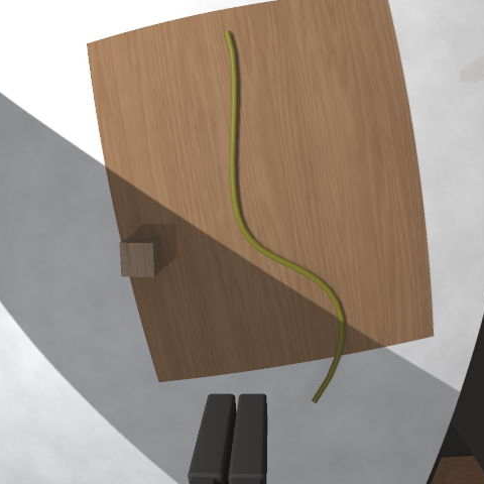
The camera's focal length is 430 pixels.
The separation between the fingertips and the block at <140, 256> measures 29.4 cm.
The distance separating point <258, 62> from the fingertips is 34.0 cm.
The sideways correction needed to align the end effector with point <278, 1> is 1.5 cm to the right.
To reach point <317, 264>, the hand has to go right.
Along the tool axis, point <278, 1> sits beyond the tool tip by 30.4 cm.
